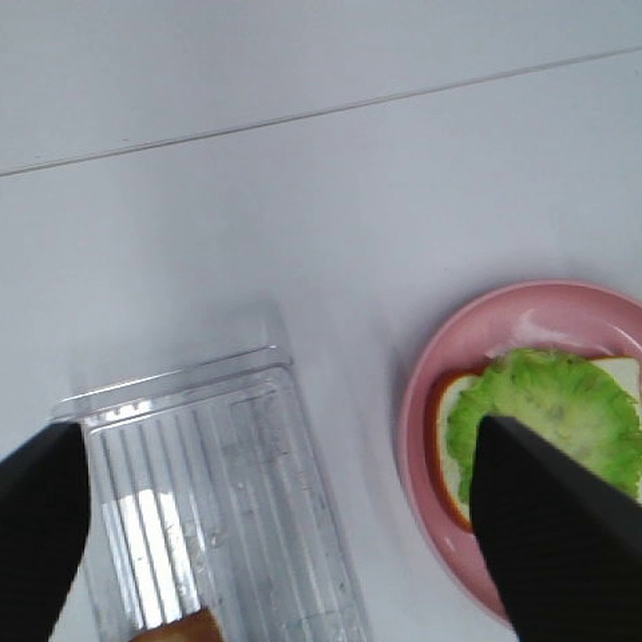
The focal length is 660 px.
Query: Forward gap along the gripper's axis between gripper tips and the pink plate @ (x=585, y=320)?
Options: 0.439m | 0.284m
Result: 0.284m
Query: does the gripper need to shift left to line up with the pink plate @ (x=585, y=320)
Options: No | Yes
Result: No
